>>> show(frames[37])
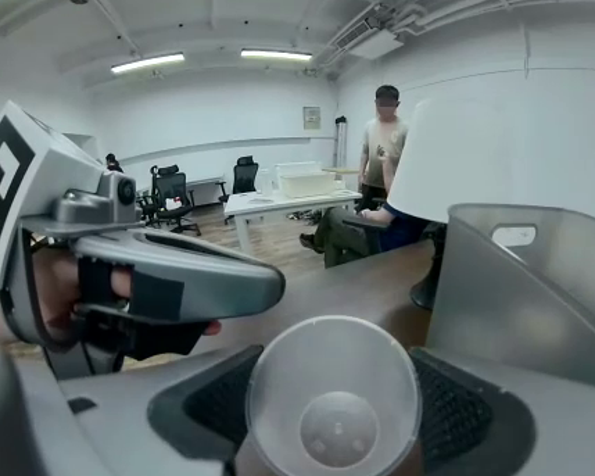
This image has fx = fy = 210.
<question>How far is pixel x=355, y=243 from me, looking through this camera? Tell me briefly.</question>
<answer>Roughly 1.16 metres from the viewpoint.</answer>
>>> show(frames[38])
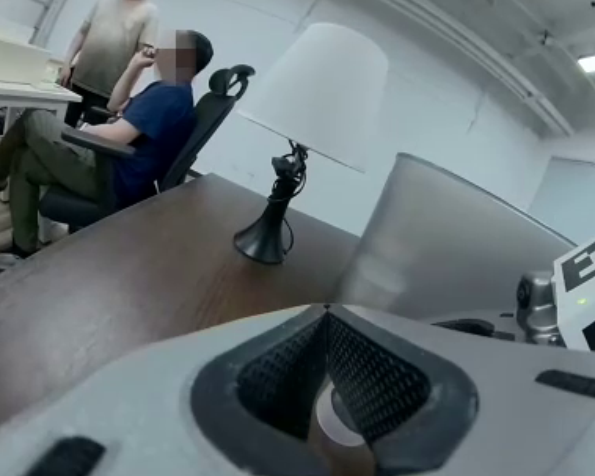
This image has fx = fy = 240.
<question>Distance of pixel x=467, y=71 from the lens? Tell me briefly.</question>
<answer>2.03 metres.</answer>
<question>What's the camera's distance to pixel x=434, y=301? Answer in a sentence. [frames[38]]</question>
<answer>I'd estimate 0.22 metres.</answer>
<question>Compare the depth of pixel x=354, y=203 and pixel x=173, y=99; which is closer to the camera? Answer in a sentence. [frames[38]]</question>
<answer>That would be pixel x=173, y=99.</answer>
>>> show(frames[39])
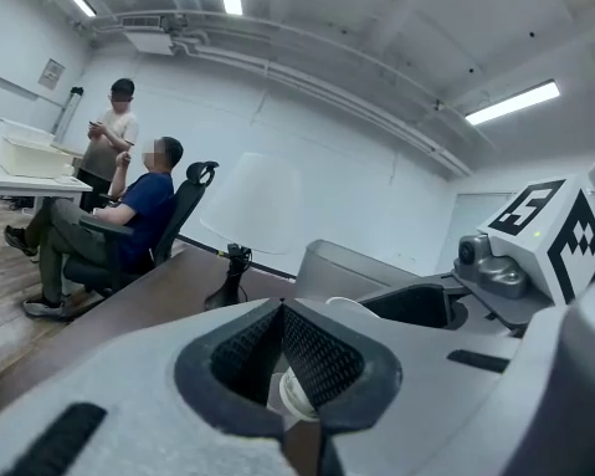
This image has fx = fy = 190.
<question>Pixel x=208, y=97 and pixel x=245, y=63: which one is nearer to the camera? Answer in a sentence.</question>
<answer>Pixel x=245, y=63 is closer to the camera.</answer>
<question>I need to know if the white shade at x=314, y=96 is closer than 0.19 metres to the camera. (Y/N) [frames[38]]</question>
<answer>N</answer>
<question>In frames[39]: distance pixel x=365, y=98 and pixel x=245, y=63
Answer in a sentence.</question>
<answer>The distance is about 1.89 metres.</answer>
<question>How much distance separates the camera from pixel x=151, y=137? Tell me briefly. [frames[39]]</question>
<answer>Close to 2.14 metres.</answer>
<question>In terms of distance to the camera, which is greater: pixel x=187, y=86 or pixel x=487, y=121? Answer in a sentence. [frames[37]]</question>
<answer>Pixel x=187, y=86 is further.</answer>
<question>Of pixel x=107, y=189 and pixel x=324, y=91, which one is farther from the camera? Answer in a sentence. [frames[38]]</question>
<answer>Pixel x=107, y=189 sits farther back.</answer>
